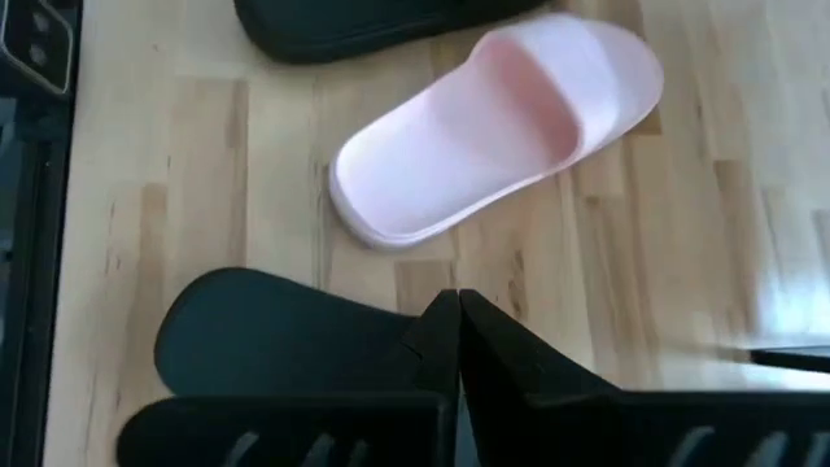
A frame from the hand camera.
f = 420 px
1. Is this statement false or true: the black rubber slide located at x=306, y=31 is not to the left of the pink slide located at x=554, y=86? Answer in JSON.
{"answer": "false"}
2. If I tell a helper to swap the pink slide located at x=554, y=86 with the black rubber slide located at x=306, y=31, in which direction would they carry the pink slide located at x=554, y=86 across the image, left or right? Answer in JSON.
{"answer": "left"}
